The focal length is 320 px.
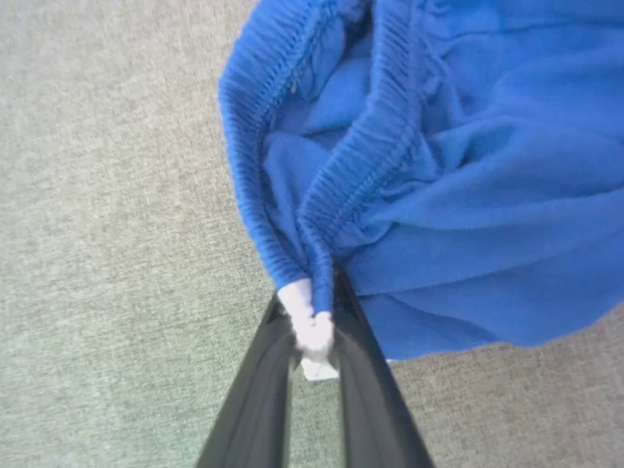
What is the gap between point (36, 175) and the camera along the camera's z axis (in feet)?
0.452

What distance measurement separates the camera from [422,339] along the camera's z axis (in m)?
0.100

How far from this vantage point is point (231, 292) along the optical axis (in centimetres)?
11.8

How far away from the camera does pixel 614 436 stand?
0.100m

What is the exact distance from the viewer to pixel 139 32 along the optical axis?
0.141 m

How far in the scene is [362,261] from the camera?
101 millimetres

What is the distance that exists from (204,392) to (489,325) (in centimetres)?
9.9

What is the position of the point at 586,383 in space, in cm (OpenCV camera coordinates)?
(9.2, 5.1, 10.1)

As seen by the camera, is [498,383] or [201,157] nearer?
[498,383]

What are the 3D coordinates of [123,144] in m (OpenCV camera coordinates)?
(-0.077, -0.037, 0.132)

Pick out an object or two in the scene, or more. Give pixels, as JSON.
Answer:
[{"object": "gathered waistband", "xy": [368, 150]}]

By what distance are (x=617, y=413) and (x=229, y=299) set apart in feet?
0.459

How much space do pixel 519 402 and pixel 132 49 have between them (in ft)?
0.676

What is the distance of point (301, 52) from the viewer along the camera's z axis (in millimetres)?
97

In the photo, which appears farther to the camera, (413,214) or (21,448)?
(21,448)

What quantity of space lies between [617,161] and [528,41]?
0.049m

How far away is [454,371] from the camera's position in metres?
0.106

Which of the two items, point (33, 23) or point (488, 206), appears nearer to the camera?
point (488, 206)
